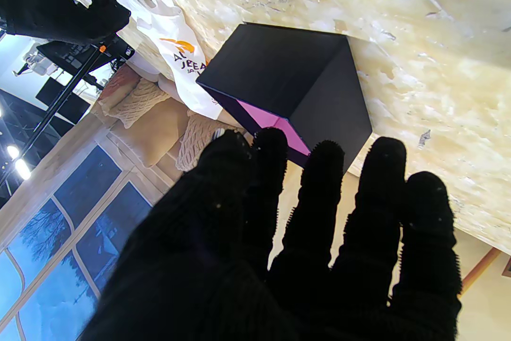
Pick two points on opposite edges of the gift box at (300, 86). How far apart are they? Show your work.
Physical size ≈ 17.4 cm
Opposite edges: (229, 37), (370, 134)
Apparent size = √((370 - 229)² + (134 - 37)²) = 171 px
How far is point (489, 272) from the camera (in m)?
0.377
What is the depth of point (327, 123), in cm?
21.3
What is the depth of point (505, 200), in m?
0.241
